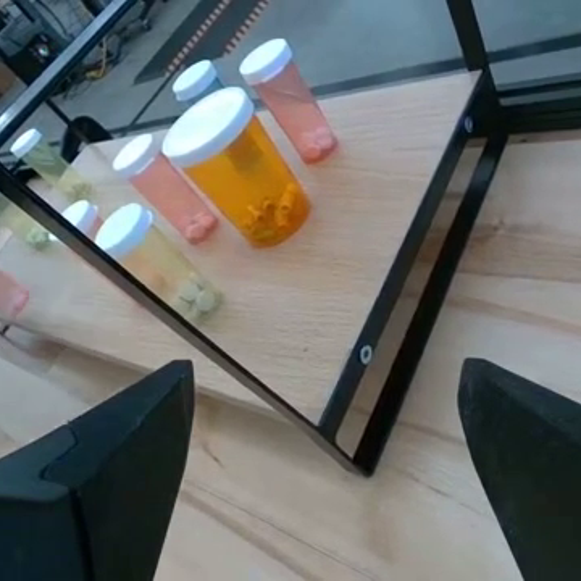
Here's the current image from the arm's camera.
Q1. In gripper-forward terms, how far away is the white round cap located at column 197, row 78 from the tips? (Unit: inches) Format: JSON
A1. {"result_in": 7.1}

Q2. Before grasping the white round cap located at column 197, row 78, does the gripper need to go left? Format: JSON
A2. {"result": true}

